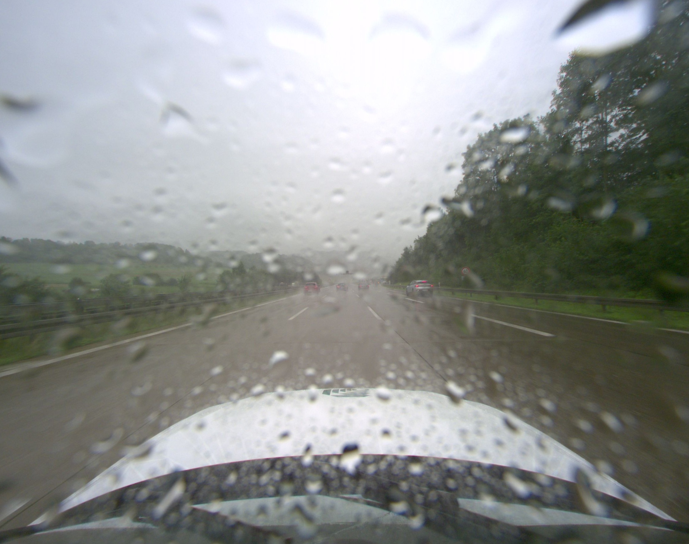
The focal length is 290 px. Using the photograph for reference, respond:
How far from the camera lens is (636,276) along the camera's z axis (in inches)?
582

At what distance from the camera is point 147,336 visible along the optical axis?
339 inches

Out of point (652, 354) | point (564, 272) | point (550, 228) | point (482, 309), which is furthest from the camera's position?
point (550, 228)

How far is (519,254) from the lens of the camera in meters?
27.8

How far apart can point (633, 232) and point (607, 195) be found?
1752 centimetres

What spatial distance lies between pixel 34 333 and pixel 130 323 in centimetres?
300

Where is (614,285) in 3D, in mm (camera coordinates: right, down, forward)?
(14574, 750, 15640)

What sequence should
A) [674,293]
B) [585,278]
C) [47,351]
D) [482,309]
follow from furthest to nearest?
1. [482,309]
2. [585,278]
3. [674,293]
4. [47,351]

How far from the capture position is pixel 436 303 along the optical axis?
85.0 feet

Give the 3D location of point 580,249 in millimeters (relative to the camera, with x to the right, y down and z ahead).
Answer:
(14753, -1358, 18132)

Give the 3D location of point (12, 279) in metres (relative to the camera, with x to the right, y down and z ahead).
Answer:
(-31.75, 0.70, 27.11)

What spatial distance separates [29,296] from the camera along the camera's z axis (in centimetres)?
2821

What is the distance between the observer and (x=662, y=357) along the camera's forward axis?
5.40 meters

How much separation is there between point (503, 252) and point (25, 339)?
3553 centimetres

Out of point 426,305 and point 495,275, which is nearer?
point 426,305

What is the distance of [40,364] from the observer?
6315mm

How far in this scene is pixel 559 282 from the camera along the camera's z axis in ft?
64.0

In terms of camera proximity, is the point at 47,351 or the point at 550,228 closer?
the point at 47,351

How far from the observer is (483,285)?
31.3 metres

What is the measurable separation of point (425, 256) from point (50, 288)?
59677mm

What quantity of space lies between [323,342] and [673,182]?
15.0m

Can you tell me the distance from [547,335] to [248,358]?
7.75 metres

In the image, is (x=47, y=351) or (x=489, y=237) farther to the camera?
(x=489, y=237)
